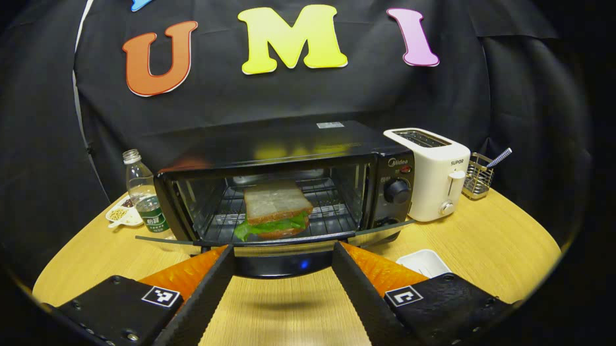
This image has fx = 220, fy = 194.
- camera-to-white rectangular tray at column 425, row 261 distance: 23.9 cm
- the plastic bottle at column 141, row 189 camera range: 25.6 cm
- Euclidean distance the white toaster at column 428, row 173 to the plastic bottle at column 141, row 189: 45.3 cm
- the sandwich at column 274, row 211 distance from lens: 27.0 cm
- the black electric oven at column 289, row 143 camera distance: 28.1 cm
